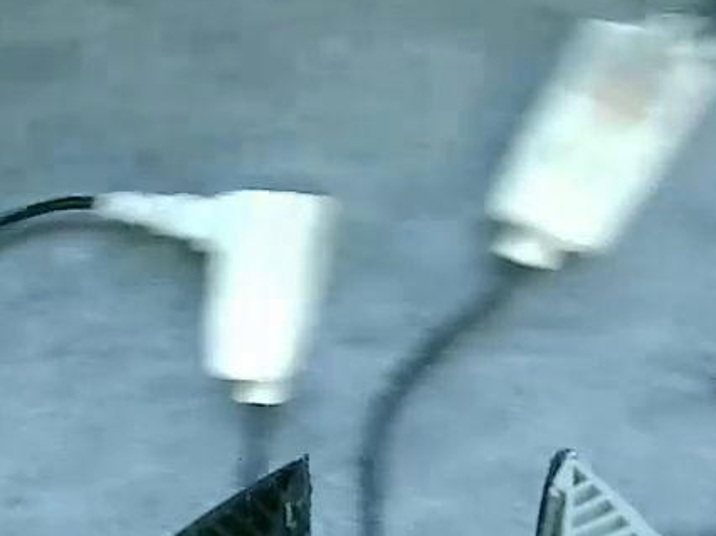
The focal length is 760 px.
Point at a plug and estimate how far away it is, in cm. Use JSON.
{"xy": [266, 237], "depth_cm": 18.9}
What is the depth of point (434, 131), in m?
0.20
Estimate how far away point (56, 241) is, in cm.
23.4
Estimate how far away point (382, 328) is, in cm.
21.9
